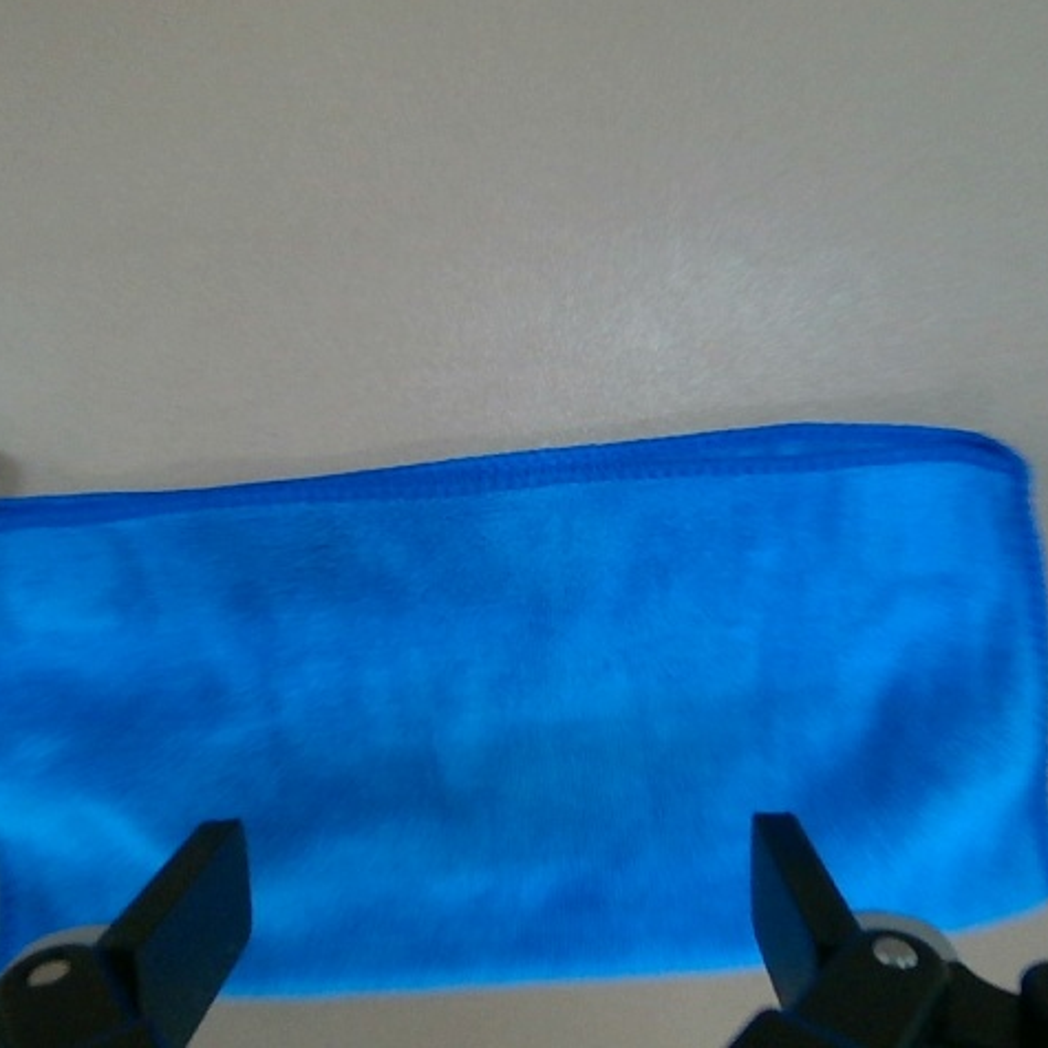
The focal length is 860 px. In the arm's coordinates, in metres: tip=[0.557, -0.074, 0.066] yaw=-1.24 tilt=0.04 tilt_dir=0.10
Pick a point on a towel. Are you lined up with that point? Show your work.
Towel: at (495, 696)
Spot straight below the gripper: (513, 721)
Error right in the picture: about -0.005 m
Error up in the picture: about 0.007 m
Picture right, in the arm's axes = (cos(yaw), sin(yaw)) = (cos(-1.24), sin(-1.24)) = (0.325, -0.946)
Picture up, in the arm's axes = (-sin(yaw), cos(yaw)) = (0.946, 0.325)
Move = error right * picture right + error up * picture up = -0.005 * (0.325, -0.946) + 0.007 * (0.946, 0.325) = (0.005, 0.007) m
Goal = tip + move = (0.557, -0.074) + (0.005, 0.007) = (0.562, -0.067) m
Length of the move = sqrt(0.005^2 + 0.007^2) = 0.009 m
Lined up (within 0.02 m)? 0.009 < 0.02, so yes
